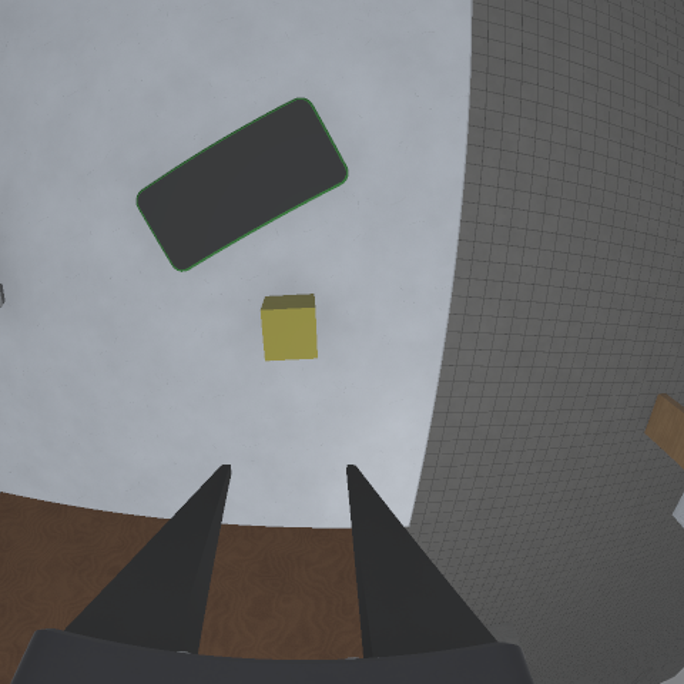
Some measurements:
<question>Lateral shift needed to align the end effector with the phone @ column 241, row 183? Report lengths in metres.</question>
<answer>left: 0.041m</answer>
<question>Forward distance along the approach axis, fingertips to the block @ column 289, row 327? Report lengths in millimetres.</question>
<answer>roughly 156mm</answer>
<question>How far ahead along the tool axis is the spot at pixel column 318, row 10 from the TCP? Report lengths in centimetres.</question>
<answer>roughly 19.5cm</answer>
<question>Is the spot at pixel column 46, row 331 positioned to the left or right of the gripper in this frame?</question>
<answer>left</answer>
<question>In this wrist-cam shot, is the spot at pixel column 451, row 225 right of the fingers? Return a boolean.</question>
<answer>true</answer>
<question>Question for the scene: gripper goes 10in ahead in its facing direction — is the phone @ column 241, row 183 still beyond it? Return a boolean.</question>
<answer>false</answer>
